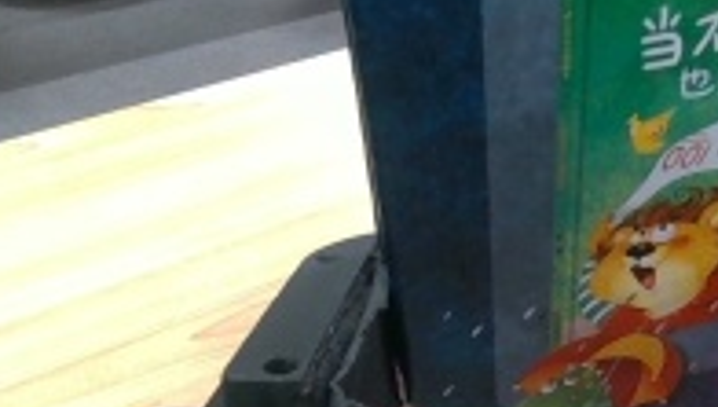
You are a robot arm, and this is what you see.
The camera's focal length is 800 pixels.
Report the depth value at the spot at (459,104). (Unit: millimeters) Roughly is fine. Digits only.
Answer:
73
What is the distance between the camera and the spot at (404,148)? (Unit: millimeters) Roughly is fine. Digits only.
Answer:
75
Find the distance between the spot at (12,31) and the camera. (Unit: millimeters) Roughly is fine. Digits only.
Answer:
1813
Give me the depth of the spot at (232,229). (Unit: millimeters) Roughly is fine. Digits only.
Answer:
388
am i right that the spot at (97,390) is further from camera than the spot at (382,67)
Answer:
yes
